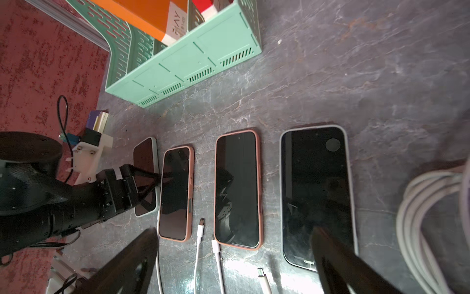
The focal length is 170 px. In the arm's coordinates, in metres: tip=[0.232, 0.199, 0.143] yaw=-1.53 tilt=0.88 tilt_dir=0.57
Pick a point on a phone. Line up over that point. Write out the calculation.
Phone: at (237, 203)
Spot straight below the gripper: (288, 215)
Error right in the image ~ -0.070 m
Error up in the image ~ 0.011 m
Image right, in the arm's axes = (cos(yaw), sin(yaw)) = (cos(-1.53), sin(-1.53)) = (0.041, -0.999)
Image up, in the arm's axes = (-sin(yaw), cos(yaw)) = (0.999, 0.041)
Move = error right * image right + error up * image up = -0.070 * (0.041, -0.999) + 0.011 * (0.999, 0.041) = (0.008, 0.070) m
Goal = tip + move = (0.232, 0.199) + (0.008, 0.070) = (0.240, 0.269) m
Distance to move = sqrt(0.008**2 + 0.070**2) = 0.070 m
Lined up already (within 0.02 m)? 0.070 >= 0.02, so no
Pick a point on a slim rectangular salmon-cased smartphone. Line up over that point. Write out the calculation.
Slim rectangular salmon-cased smartphone: at (175, 212)
Spot straight below the gripper: (288, 215)
Error right in the image ~ -0.192 m
Error up in the image ~ -0.007 m
Image right, in the arm's axes = (cos(yaw), sin(yaw)) = (cos(-1.53), sin(-1.53)) = (0.041, -0.999)
Image up, in the arm's axes = (-sin(yaw), cos(yaw)) = (0.999, 0.041)
Move = error right * image right + error up * image up = -0.192 * (0.041, -0.999) + (-0.007) * (0.999, 0.041) = (-0.015, 0.192) m
Goal = tip + move = (0.232, 0.199) + (-0.015, 0.192) = (0.217, 0.391) m
Distance to move = sqrt((-0.015)**2 + 0.192**2) = 0.193 m
Lined up already (within 0.02 m)? 0.193 >= 0.02, so no
